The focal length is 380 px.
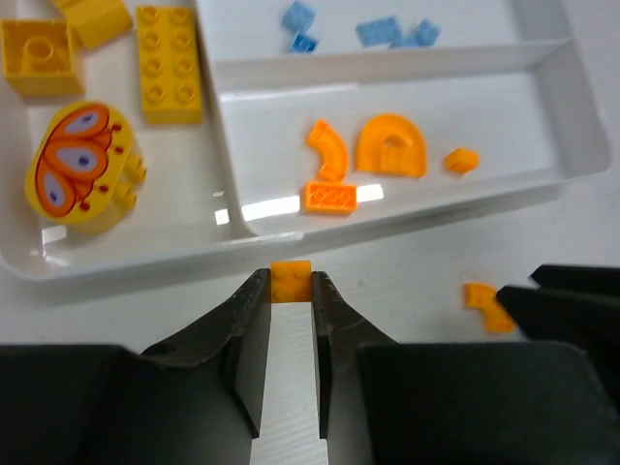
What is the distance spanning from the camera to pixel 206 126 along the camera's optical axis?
0.229m

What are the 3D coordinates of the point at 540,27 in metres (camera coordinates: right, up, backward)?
(0.179, 0.165, -0.294)

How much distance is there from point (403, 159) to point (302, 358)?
14.2 cm

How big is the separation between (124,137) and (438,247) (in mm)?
202

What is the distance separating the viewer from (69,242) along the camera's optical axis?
0.662 ft

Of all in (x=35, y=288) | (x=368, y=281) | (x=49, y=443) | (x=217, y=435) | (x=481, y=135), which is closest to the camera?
(x=49, y=443)

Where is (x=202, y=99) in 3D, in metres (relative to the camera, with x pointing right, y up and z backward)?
(-0.066, 0.084, -0.228)

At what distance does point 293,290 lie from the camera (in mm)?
149

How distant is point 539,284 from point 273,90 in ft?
0.659

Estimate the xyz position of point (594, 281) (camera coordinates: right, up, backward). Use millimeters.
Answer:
(149, -23, -198)

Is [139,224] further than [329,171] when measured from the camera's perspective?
No

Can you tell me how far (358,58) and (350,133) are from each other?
0.149ft

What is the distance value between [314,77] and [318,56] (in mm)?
20

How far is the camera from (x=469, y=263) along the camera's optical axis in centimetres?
26.3

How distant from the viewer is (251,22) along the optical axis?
0.245 meters

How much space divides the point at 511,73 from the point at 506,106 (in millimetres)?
30

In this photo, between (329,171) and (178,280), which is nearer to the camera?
(178,280)

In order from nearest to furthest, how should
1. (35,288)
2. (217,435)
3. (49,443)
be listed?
(49,443), (217,435), (35,288)

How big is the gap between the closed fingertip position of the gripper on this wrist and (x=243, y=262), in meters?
0.084

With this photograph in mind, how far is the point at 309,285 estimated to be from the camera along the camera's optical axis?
0.150 meters

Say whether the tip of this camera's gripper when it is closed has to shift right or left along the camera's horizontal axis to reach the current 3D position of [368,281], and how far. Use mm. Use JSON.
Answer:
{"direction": "right", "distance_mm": 42}

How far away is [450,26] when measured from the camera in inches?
11.34

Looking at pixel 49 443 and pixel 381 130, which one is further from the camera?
pixel 381 130

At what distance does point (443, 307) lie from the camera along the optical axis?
0.253 meters

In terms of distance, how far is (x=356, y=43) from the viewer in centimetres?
26.4

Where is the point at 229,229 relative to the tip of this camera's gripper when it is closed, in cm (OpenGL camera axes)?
(-4.3, 2.1, -7.4)

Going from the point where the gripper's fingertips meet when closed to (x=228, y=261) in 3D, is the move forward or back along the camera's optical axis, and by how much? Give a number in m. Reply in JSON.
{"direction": "forward", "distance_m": 0.074}
